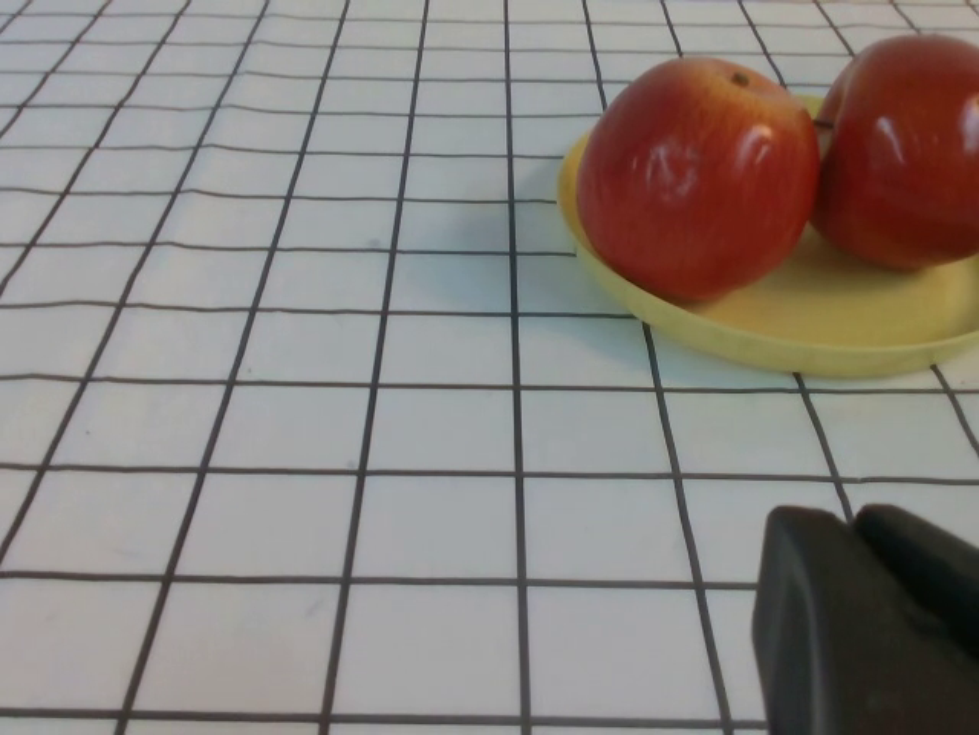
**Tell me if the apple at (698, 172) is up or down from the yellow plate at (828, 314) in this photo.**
up

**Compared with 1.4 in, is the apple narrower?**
no

